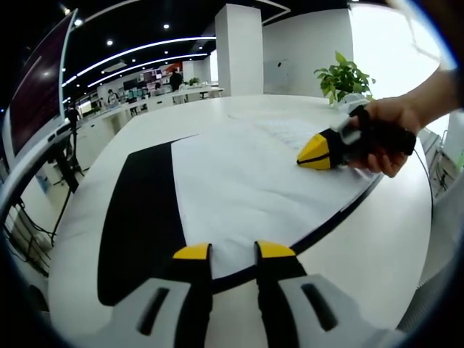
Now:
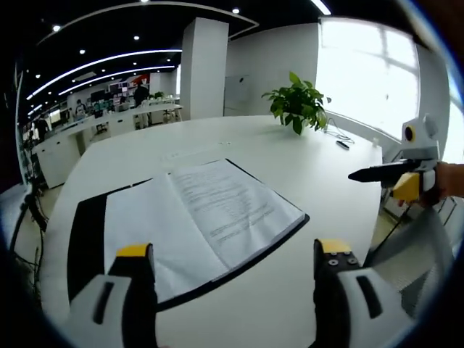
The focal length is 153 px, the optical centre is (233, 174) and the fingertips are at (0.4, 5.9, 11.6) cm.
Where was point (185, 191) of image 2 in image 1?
[270, 133]
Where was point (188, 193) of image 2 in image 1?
[274, 134]
